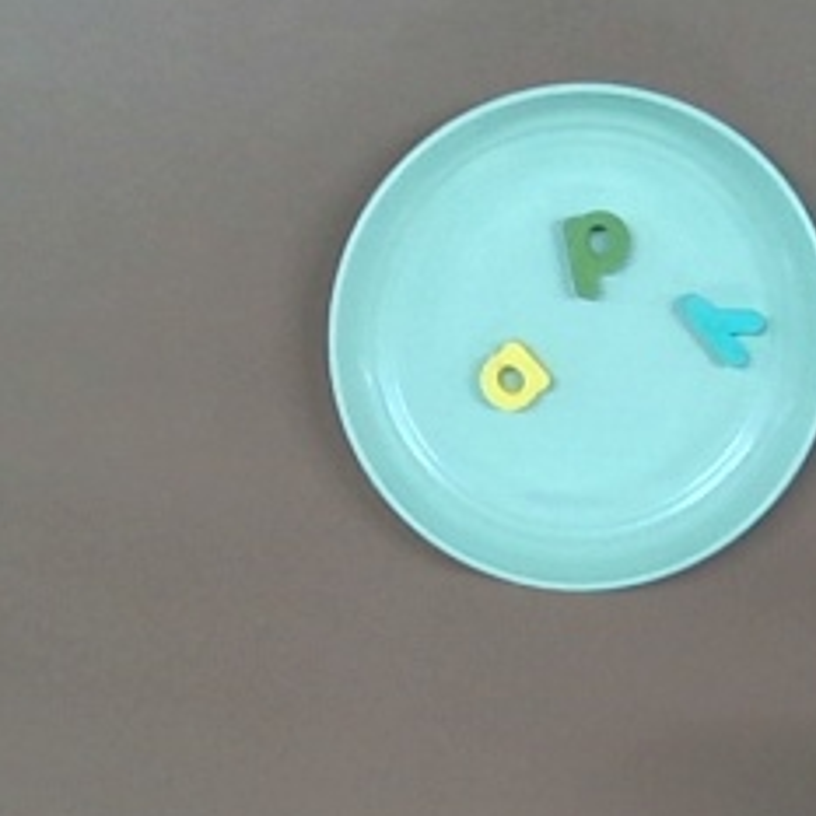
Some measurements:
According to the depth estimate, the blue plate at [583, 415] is 560 mm from the camera.
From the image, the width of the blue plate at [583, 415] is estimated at 200 mm.
